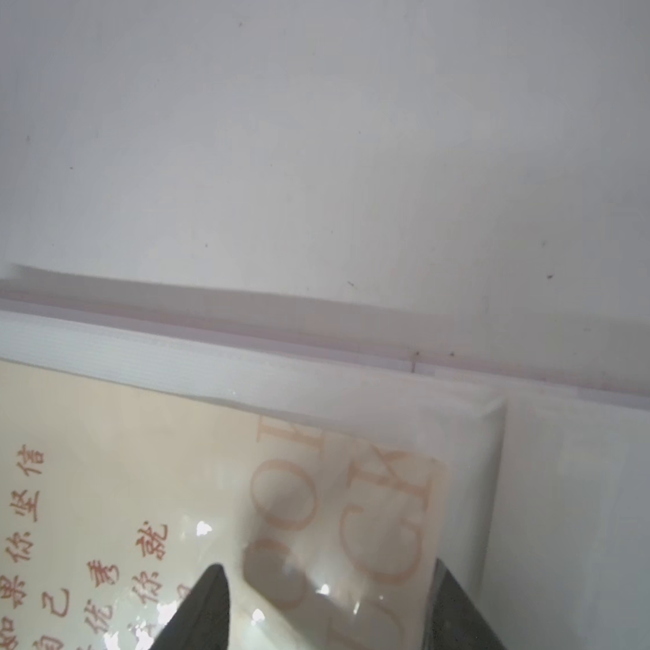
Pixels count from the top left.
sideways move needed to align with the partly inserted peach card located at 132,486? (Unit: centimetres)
5.1 cm left
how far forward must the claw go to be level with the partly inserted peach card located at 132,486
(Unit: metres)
0.028 m
